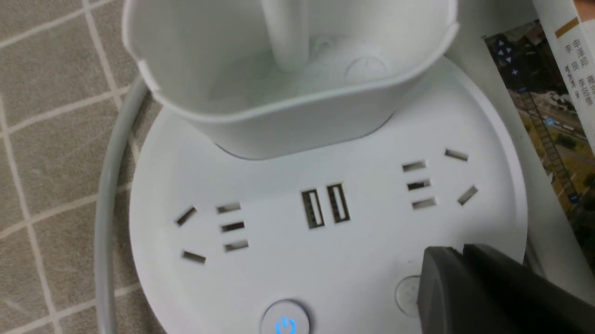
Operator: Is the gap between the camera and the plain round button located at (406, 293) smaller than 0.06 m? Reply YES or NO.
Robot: NO
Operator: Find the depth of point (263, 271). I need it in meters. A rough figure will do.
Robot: roughly 0.13 m
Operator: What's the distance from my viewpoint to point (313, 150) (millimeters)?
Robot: roughly 135 mm
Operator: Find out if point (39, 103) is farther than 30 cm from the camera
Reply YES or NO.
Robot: NO
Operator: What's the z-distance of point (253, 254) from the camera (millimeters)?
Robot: roughly 132 mm
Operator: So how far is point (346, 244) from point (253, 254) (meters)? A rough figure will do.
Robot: roughly 0.03 m
